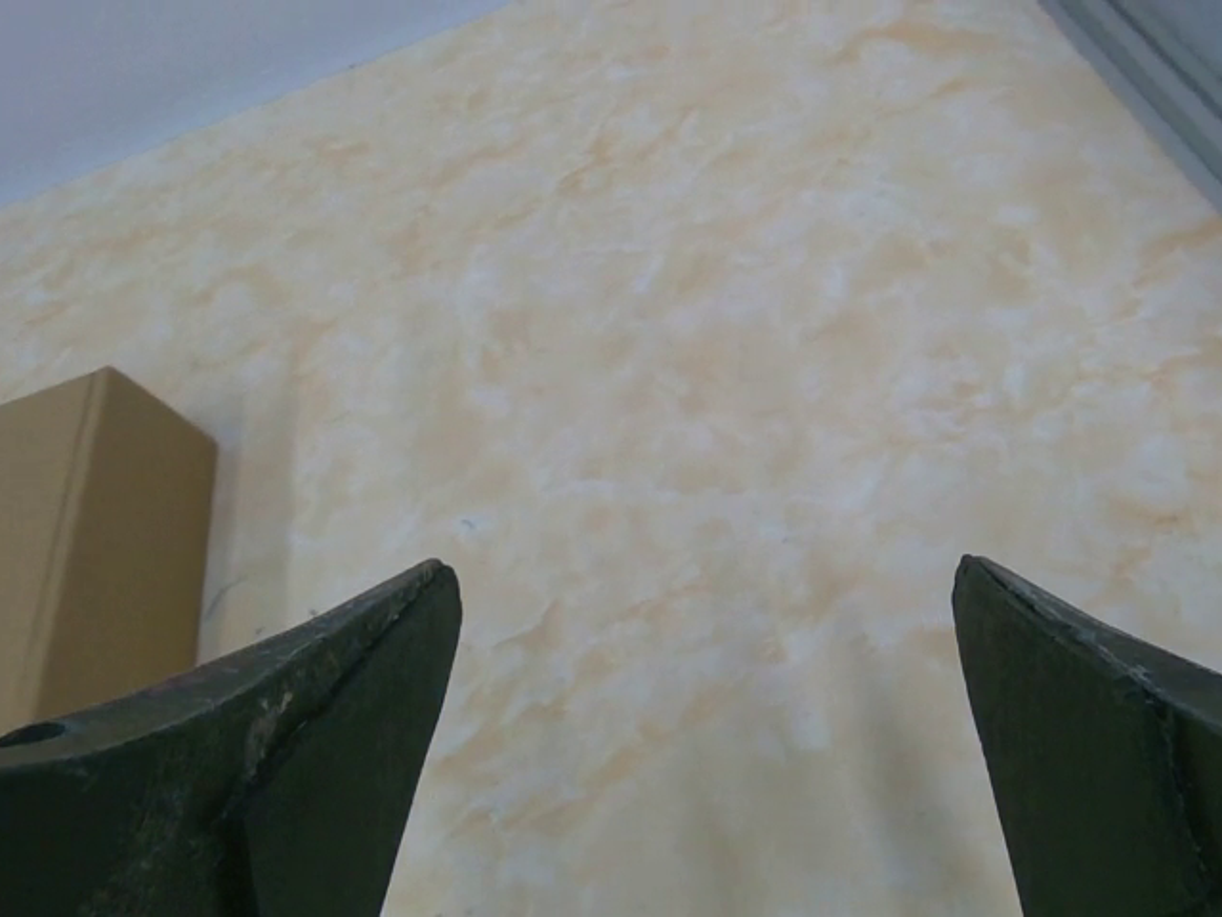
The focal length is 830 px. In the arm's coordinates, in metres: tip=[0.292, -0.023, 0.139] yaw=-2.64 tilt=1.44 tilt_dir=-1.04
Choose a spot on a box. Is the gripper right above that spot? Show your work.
Box: pixel (67, 478)
Going straight down, the gripper lands at: (813, 742)
Gap right in the picture ≈ -0.252 m
Gap up in the picture ≈ 0.089 m
Picture right, in the arm's axes = (cos(yaw), sin(yaw)) = (cos(-2.64), sin(-2.64)) = (-0.877, -0.481)
Picture up, in the arm's axes = (-sin(yaw), cos(yaw)) = (0.481, -0.877)
Move = gap right × picture right + gap up × picture up = -0.252 × (-0.877, -0.481) + 0.089 × (0.481, -0.877) = (0.264, 0.043) m
Goal = tip + move = (0.292, -0.023) + (0.264, 0.043) = (0.556, 0.020) m
Distance to move = √(0.264² + 0.043²) = 0.267 m
Lined up (within 0.02 m)? 0.267 ≥ 0.02, so no
